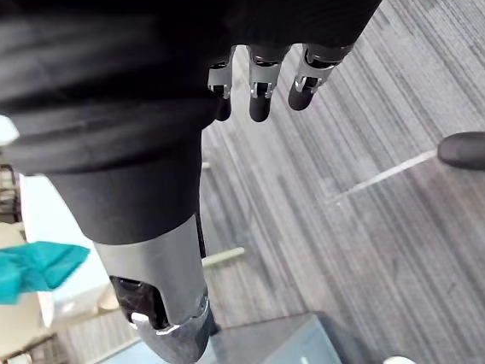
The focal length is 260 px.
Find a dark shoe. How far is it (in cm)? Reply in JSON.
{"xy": [474, 150], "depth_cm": 45.3}
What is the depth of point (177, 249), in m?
0.070
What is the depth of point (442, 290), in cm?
52.9
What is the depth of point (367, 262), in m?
0.631
